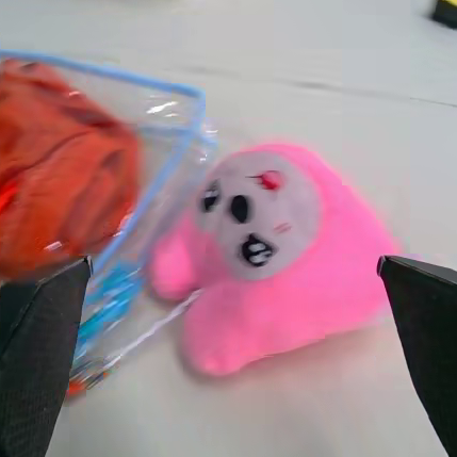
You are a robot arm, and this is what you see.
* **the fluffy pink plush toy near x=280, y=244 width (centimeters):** 9.6
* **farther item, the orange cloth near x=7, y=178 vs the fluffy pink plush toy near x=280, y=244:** orange cloth
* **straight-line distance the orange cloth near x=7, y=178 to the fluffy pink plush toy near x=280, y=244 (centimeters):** 14.5
